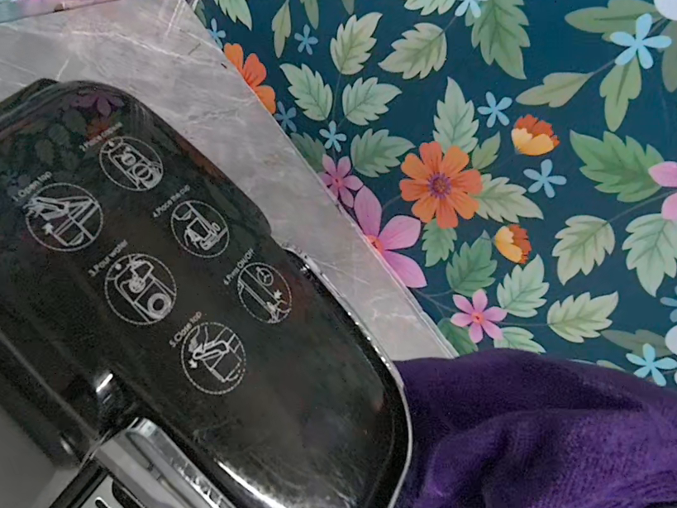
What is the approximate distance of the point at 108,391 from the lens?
0.513 ft

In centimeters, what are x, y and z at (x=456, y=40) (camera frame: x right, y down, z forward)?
(10.2, -18.1, 53.0)

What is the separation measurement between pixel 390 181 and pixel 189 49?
0.839 ft

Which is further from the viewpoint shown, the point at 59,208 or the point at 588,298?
the point at 588,298

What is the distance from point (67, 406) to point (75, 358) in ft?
0.068

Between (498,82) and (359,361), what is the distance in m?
0.388

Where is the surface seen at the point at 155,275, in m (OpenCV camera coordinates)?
(-0.060, 0.007, 0.173)

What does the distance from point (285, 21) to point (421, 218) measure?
0.830 feet

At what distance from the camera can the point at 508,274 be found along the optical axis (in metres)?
0.604

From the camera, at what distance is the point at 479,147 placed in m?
0.562

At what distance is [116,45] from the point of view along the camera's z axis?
0.521 m

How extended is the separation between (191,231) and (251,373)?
0.051 metres

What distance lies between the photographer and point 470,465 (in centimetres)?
19.7

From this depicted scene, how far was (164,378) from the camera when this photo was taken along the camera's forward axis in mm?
161

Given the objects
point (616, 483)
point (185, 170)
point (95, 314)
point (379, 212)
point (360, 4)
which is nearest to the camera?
point (95, 314)

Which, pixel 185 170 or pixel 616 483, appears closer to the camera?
pixel 616 483

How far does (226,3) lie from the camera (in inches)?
25.60

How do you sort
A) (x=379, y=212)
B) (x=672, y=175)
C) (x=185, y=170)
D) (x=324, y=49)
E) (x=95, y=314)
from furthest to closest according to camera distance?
(x=379, y=212), (x=324, y=49), (x=672, y=175), (x=185, y=170), (x=95, y=314)

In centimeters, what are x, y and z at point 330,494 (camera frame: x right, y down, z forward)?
(-0.4, 7.3, 18.0)

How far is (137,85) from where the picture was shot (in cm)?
51.5

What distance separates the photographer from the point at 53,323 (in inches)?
6.11

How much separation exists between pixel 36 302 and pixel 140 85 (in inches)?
16.17
